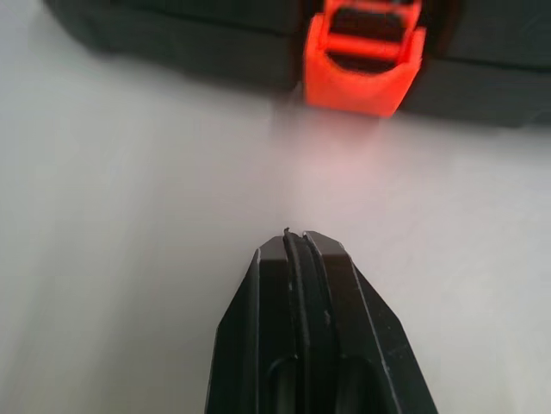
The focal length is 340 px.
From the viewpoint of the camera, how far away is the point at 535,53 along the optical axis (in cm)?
8.0

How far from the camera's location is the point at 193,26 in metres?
0.09

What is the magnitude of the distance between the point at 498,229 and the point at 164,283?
0.10 metres

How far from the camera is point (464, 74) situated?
89mm

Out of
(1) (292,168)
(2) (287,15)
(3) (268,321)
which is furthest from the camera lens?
(1) (292,168)

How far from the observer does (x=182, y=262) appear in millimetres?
99

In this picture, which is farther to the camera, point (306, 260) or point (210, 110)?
point (210, 110)

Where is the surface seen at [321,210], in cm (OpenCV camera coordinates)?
(1.5, 0.1, 10.4)

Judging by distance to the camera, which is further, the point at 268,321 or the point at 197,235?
the point at 197,235

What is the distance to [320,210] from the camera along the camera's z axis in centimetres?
10.4

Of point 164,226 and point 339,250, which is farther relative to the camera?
point 164,226

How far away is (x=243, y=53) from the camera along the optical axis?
0.10 m

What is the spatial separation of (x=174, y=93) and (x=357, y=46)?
0.07m

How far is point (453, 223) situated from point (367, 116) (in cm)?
4.5

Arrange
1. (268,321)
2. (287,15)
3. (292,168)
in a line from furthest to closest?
(292,168) → (287,15) → (268,321)

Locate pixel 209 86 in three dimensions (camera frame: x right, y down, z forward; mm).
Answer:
(-23, -43, 120)

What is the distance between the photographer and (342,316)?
0.06m

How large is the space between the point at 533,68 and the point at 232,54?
8.0 cm

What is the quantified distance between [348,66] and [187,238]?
0.07m

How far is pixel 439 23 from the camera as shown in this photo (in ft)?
0.26

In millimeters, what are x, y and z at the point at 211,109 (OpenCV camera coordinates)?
(-21, -34, 117)

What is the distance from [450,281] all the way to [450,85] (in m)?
0.06

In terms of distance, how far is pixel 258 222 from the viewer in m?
0.10
